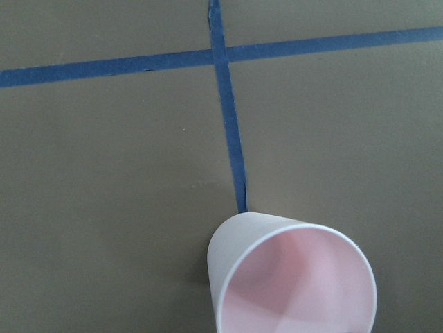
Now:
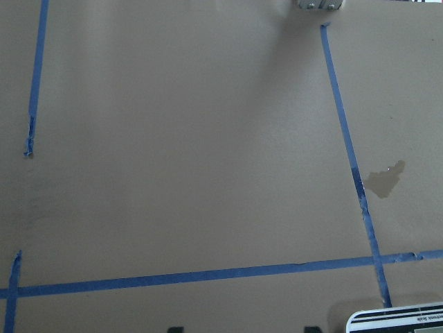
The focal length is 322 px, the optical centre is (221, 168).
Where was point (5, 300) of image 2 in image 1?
[209, 67]
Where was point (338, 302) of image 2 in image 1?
out of view
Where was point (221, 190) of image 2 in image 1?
out of view
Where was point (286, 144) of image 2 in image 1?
out of view
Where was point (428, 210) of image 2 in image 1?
out of view
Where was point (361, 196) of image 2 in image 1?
out of view
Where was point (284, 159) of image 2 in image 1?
out of view
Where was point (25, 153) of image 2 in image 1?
out of view
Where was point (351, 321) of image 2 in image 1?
out of view
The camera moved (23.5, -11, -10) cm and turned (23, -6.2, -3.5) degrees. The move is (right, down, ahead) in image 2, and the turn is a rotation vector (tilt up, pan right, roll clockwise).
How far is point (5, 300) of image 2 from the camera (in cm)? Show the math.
Same point in image 1: (209, 67)
Lens distortion: small
With the camera's turn undone = (209, 67) rotated by (-23, 6.2, 3.5) degrees = (246, 200)
Parallax in x = 246 - 5 = 241 px
Pixels from centre = 246 - 221 = 25 px
Depth = (focal length · move right - pixels from centre · move ahead) / parallax = (322 · 23.5 - 25 · (-10)) / 241 = (7567 - (-250)) / 241 = 7817 / 241 = 32.4 cm
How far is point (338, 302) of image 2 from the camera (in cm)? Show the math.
Same point in image 1: out of view, so can't triangulate
Depth by eye ≈ 36.0 cm
